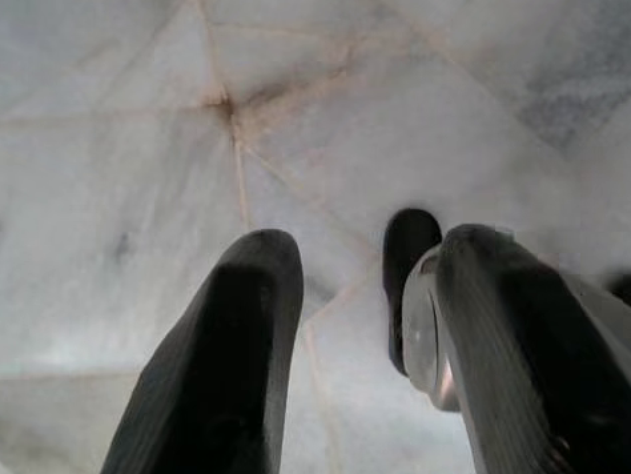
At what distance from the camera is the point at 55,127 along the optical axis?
0.679 meters

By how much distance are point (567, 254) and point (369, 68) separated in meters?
0.327

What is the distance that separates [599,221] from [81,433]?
0.695m

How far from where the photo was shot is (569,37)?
0.627 m

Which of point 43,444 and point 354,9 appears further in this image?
point 43,444

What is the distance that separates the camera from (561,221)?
64.2 cm

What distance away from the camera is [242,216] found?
2.191 ft

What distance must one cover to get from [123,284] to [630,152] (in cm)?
63.8

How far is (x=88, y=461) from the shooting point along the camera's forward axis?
2.335 ft

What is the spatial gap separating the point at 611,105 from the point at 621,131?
0.105ft

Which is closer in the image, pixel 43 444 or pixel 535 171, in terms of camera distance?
pixel 535 171

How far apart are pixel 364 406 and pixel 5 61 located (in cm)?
61.9

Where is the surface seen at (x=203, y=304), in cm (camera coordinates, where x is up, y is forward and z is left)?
(-0.9, 7.0, 1.4)

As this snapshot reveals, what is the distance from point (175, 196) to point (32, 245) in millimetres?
195

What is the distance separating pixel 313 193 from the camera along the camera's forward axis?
660 mm

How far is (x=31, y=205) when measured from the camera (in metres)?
0.690

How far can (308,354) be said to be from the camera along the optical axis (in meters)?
0.676

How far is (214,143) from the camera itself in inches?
26.16

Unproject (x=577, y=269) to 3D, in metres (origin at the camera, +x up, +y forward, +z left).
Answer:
(-0.039, 0.646, -0.314)

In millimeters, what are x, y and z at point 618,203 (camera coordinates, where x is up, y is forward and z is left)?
(41, 637, -362)
